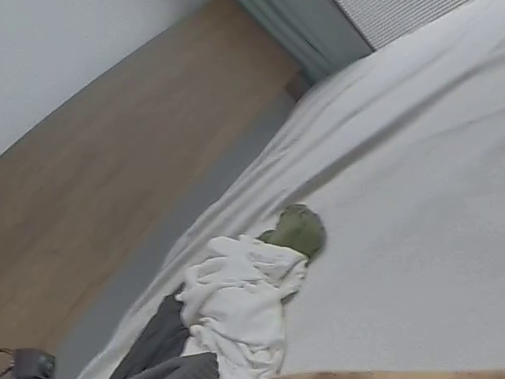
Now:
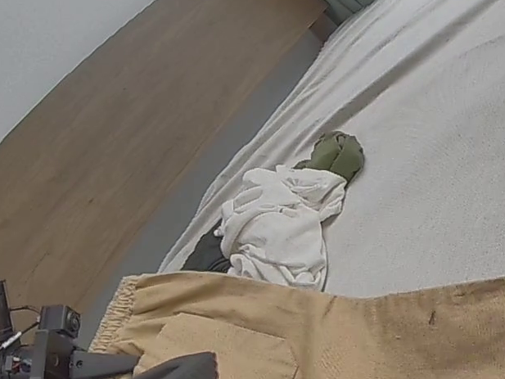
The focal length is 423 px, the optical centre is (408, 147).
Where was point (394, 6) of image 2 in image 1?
[364, 75]
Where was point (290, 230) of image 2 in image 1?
[251, 307]
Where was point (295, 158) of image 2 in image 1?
[259, 227]
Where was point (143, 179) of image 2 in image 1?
[109, 232]
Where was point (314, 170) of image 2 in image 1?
[277, 246]
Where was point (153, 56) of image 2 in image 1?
[126, 109]
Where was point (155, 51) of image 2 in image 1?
[128, 103]
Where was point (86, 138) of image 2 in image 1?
[54, 187]
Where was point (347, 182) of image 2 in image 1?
[307, 260]
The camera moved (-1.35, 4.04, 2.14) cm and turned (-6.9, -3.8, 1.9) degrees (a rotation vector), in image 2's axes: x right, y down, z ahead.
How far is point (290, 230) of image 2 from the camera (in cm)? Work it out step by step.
Match in image 1: (251, 307)
Lens distortion: too large to triangulate
Depth ~ 45.4 cm
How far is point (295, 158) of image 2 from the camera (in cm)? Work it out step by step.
Match in image 1: (259, 227)
Lens distortion: too large to triangulate
Depth ~ 73.4 cm
